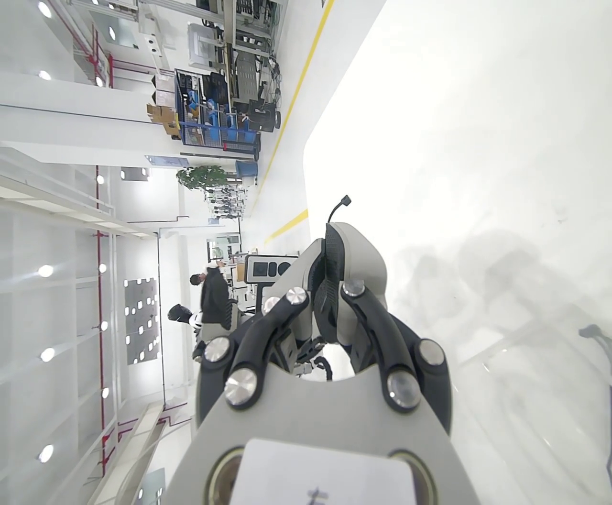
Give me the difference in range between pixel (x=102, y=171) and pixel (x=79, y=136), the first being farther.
about 1.552m

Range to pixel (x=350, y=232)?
about 0.112m

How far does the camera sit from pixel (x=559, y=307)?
about 0.136m

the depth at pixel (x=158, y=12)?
about 3.483m

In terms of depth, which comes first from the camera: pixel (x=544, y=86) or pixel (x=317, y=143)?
pixel (x=544, y=86)

